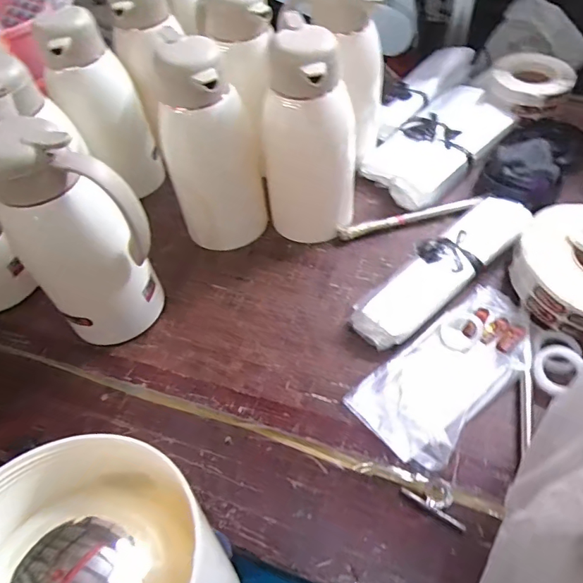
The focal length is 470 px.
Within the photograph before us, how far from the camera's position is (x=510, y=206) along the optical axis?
688 mm

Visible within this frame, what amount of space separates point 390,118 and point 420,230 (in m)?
0.26

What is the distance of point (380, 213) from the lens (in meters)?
0.79

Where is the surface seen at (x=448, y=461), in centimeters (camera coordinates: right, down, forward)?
(17.4, 18.8, 51.1)

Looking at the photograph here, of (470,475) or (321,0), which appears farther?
(321,0)

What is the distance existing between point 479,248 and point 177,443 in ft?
1.56

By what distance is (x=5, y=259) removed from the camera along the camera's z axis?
2.047 ft

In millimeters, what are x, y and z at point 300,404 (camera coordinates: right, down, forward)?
(11, 141, 579)

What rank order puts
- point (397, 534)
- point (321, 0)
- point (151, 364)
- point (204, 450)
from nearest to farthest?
point (397, 534)
point (204, 450)
point (151, 364)
point (321, 0)

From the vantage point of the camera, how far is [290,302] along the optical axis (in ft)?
2.20

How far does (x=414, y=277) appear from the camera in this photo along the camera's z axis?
63.5 cm

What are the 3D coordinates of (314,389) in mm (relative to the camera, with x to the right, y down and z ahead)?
(29, 124, 588)

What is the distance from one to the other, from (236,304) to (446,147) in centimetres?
44.5

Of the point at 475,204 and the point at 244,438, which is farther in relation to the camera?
the point at 475,204

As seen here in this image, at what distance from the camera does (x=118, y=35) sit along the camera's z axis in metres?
0.73

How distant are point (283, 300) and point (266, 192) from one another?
0.563 ft

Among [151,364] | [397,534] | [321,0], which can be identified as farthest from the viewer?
[321,0]

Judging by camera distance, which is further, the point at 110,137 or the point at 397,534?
the point at 110,137

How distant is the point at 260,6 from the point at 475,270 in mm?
476

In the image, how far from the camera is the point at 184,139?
24.26 inches

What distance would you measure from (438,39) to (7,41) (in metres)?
0.93

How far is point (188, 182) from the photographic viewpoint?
648 mm

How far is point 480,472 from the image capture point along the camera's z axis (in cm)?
50.6
